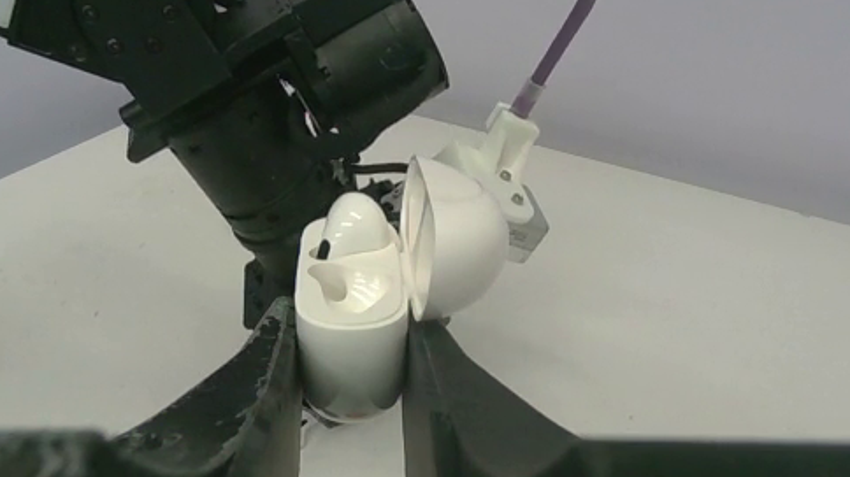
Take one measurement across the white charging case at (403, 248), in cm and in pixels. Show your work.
Physical size ≈ 4.7 cm
Edge pixels: (302, 374), (464, 175)
Size in pixels = sqrt((464 - 302)^2 + (374 - 175)^2) = 257 px
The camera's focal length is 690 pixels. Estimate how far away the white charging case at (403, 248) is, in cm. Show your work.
Depth = focal length * physical size / size in pixels = 690 * 4.7 / 257 = 12.6 cm
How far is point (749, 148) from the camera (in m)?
0.603
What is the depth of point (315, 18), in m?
0.270
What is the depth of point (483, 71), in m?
0.738
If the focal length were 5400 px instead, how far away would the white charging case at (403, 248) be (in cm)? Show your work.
Depth = focal length * physical size / size in pixels = 5400 * 4.7 / 257 = 98.8 cm
